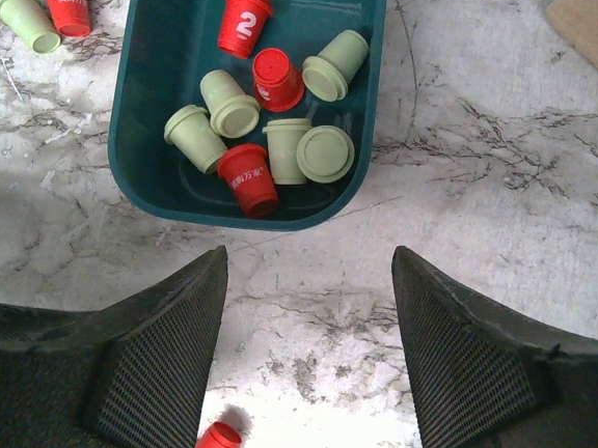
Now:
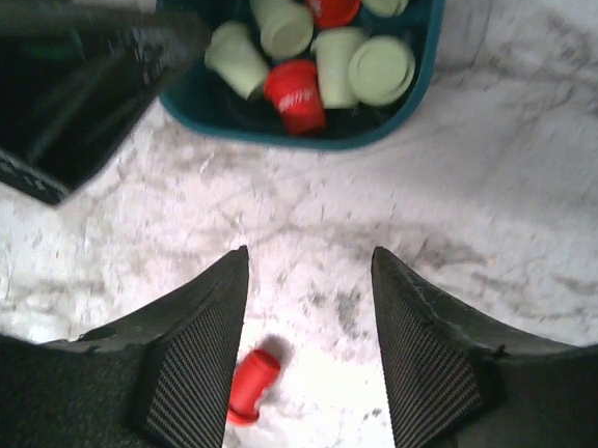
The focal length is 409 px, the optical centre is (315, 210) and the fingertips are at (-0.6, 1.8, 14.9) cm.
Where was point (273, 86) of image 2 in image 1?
[226, 165]
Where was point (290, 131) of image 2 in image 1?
[243, 205]
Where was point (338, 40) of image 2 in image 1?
[287, 124]
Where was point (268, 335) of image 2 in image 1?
[227, 407]
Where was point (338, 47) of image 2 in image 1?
[287, 130]
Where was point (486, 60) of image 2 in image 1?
[416, 140]
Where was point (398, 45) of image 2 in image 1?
[339, 130]
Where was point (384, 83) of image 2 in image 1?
[329, 162]
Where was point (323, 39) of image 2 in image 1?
[272, 124]
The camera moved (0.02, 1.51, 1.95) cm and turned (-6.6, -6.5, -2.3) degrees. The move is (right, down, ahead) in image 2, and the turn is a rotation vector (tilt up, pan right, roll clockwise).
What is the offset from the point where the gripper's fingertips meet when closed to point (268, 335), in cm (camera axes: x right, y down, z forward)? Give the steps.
Match in image 1: (227, 407)
Lens distortion: small, but the point shifts too little to triangulate reliably
Estimated depth ≈ 29.0 cm
Right of the camera = (x − centre x) × depth / focal length = (268 − 315) × 29.0 / 409 = -3.3 cm
Down from the camera = (y − centre y) × depth / focal length = (335 − 210) × 29.0 / 409 = 8.9 cm
From the fingertips = (right, down, depth) − fingertips = (-3.3, 8.9, 29.0) − (-0.6, 1.8, 14.9) = (-2.7, 7.1, 14.1) cm
Between the fingers? no
